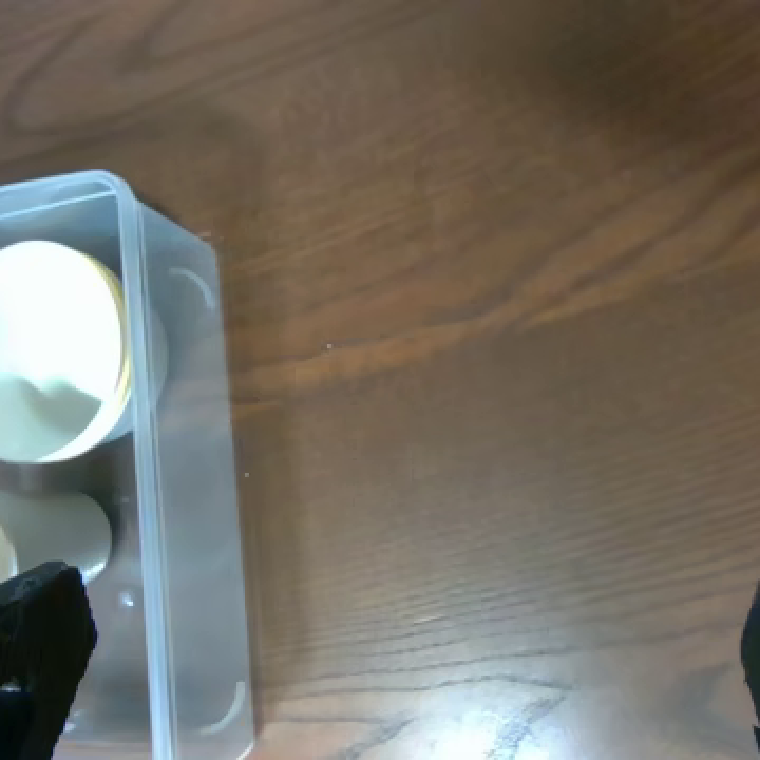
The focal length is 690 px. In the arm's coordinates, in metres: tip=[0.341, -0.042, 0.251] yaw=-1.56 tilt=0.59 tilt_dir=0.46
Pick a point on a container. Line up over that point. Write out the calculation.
Container: at (163, 699)
Where the gripper would land: (555, 496)
Error right in the picture ≈ -0.160 m
Error up in the picture ≈ -0.084 m
Picture right, in the arm's axes = (cos(yaw), sin(yaw)) = (cos(-1.56), sin(-1.56)) = (0.011, -1.000)
Picture up, in the arm's axes = (-sin(yaw), cos(yaw)) = (1.000, 0.011)
Move = error right × picture right + error up × picture up = -0.160 × (0.011, -1.000) + (-0.084) × (1.000, 0.011) = (-0.086, 0.159) m
Goal = tip + move = (0.341, -0.042) + (-0.086, 0.159) = (0.255, 0.117) m
Length of the move = √((-0.086)² + 0.159²) = 0.181 m
Lined up already (within 0.02 m)? 0.181 ≥ 0.02, so no
